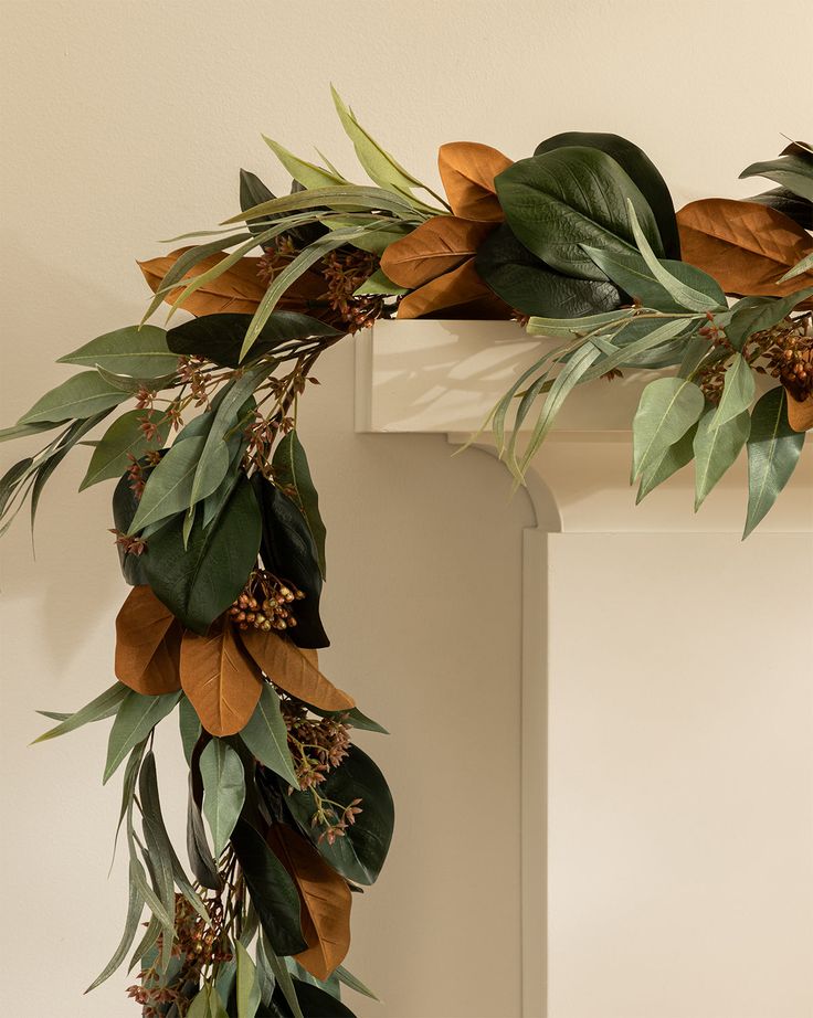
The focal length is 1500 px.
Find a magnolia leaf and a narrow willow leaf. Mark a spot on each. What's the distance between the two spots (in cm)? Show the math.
Magnolia leaf: pixel (573, 208), depth ≈ 98.5 cm
Narrow willow leaf: pixel (302, 488), depth ≈ 104.7 cm
Offset in the image plane ≈ 25.9 cm
Depth offset = 104.7 − 98.5 = 6.2 cm
Total distance = √(offset in the image plane² + depth offset²) = √(25.9² + 6.2²) = 26.6 cm
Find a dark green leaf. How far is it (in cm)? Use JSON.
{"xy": [204, 560], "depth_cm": 99.7}
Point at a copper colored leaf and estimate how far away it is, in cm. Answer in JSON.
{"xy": [316, 901], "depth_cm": 109.1}
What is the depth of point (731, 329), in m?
0.974
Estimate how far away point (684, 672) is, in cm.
122.6
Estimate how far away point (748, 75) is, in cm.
130.8
